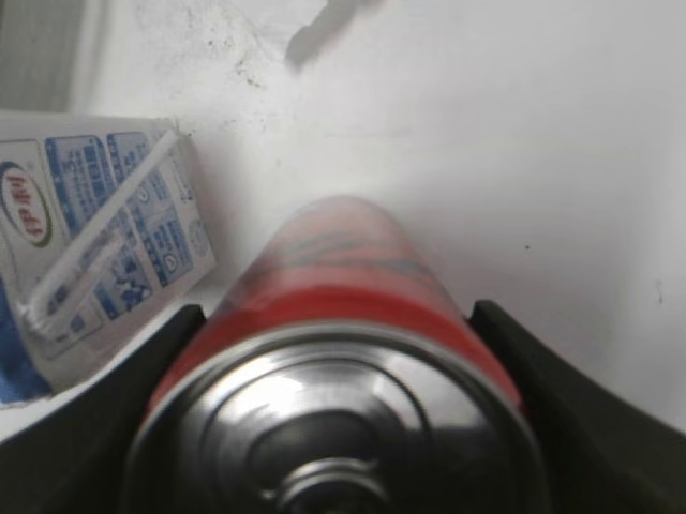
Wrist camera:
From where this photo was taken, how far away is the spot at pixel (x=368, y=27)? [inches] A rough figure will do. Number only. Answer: 7
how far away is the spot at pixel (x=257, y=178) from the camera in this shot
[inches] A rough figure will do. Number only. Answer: 8
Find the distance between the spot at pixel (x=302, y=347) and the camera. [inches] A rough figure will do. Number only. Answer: 3
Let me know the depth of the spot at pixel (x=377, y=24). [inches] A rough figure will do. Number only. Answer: 7
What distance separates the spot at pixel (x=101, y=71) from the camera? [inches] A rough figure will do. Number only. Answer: 8
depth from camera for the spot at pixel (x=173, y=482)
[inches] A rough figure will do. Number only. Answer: 3
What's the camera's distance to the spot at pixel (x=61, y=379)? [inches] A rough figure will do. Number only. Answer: 5
